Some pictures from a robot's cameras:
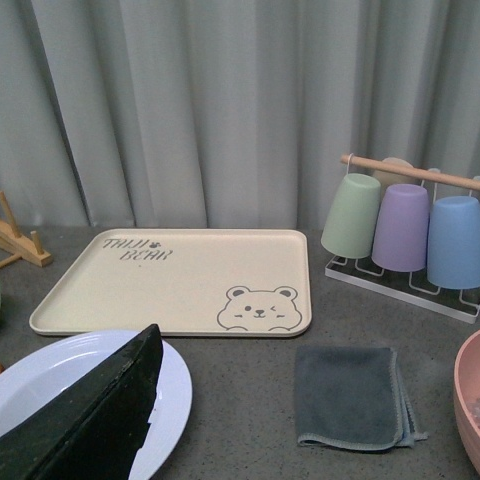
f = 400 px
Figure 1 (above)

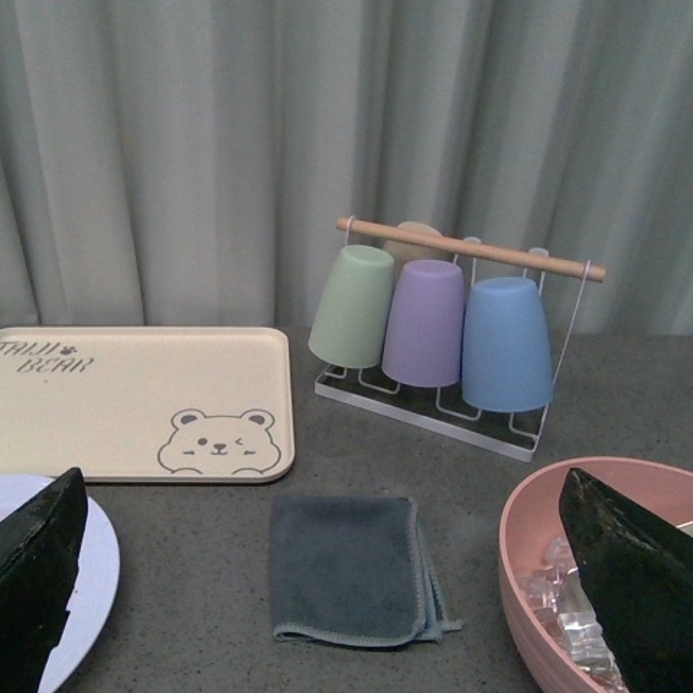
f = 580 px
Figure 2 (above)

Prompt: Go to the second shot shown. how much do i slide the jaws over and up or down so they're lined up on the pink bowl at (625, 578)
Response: Right 45 millimetres / down 1 millimetre.

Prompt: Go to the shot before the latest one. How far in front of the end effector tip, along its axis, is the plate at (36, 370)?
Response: Approx. 227 millimetres.

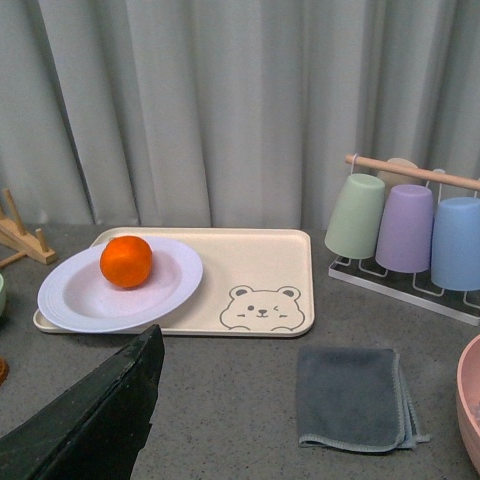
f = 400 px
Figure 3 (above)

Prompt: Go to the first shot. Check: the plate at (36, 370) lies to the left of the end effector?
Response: Yes.

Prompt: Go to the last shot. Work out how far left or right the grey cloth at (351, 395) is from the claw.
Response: Right 62 millimetres.

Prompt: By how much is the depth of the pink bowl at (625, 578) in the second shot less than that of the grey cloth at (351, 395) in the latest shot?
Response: 351 millimetres.

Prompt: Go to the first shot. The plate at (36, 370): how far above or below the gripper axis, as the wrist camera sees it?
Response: Down 265 millimetres.

